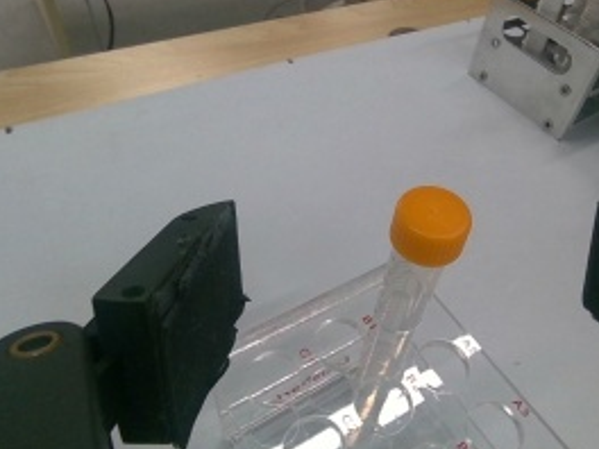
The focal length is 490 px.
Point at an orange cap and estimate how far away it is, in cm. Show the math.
Pixel: (432, 218)
Opposite edges: (418, 264), (443, 188)
Apparent size = sqrt((443 - 418)**2 + (264 - 188)**2) = 80 px
True size ~ 2.2 cm
Depth = focal length * true size / apparent size = 490 * 2.2 / 80 = 13.5 cm
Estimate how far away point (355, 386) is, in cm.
15.0
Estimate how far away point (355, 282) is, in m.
0.170
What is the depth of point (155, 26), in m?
1.713
